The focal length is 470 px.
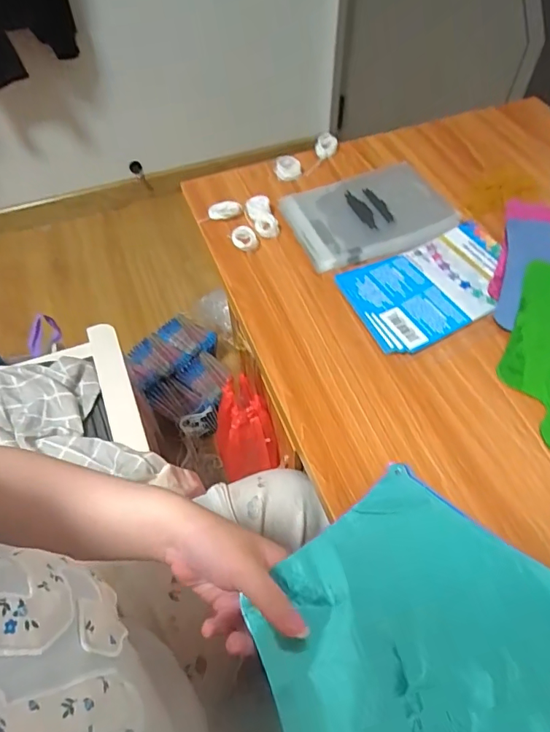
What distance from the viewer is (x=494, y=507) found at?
371 mm

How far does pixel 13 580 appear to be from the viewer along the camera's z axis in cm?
24.2

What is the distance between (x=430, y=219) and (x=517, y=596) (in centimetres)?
42.0

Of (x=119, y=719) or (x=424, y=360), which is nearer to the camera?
(x=119, y=719)

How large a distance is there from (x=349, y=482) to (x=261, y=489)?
0.791 ft

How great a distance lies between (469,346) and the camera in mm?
461

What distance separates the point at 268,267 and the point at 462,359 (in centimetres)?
23.9

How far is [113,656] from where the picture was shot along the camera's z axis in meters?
0.263

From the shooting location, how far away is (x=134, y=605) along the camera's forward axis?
19.78 inches

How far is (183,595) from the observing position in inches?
19.89

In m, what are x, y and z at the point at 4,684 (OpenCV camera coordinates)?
(-0.120, 0.142, 0.200)

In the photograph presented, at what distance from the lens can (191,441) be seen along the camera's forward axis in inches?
46.61

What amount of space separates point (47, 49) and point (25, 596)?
1.541m

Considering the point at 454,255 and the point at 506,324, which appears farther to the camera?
the point at 454,255

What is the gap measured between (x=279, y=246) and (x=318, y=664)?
0.431 m

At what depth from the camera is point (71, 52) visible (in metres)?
1.390

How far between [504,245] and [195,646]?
0.562 meters

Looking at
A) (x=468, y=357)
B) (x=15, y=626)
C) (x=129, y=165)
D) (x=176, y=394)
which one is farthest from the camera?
(x=129, y=165)

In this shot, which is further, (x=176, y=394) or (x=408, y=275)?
(x=176, y=394)

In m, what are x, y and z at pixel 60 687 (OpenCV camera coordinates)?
(-0.105, 0.157, 0.219)

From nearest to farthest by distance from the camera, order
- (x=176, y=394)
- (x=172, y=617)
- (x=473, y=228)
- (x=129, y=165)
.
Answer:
(x=172, y=617) → (x=473, y=228) → (x=176, y=394) → (x=129, y=165)

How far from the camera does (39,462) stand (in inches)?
15.77

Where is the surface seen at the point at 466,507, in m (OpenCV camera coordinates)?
(0.159, 0.118, 0.373)
